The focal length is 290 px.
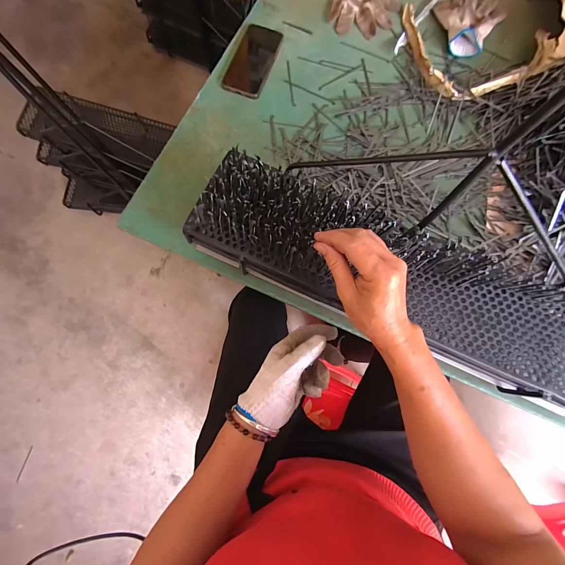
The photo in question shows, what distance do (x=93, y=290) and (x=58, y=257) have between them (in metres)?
0.21

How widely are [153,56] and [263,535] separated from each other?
180.3 cm

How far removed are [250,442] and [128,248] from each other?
1.00 m

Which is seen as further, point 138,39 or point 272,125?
point 138,39

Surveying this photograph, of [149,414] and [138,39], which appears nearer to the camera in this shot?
[149,414]

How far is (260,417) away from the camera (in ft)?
1.04

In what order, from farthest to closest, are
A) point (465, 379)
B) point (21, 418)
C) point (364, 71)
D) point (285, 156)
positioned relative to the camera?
point (21, 418), point (364, 71), point (285, 156), point (465, 379)

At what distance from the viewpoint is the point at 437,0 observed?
0.62 m

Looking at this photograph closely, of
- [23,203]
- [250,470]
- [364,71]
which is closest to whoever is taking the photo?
[250,470]

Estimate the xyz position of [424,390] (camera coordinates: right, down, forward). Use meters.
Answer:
(0.136, 0.103, 0.274)

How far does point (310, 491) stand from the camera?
0.33 metres

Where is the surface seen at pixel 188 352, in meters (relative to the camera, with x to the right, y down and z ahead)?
(-0.334, 0.251, 1.021)

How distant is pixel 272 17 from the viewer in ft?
1.98

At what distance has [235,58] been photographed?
22.44 inches

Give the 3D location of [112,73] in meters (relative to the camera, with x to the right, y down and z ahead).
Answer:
(-0.788, -0.966, 1.324)

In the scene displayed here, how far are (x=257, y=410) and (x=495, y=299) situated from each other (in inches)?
13.81

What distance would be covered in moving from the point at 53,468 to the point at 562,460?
1.81 metres

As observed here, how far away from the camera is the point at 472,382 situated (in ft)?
1.46

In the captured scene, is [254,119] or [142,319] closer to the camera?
[254,119]

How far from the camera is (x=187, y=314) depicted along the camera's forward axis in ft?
3.38

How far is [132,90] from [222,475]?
1591 millimetres

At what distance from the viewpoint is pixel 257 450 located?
334 mm

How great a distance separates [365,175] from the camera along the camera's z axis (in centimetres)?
50.9
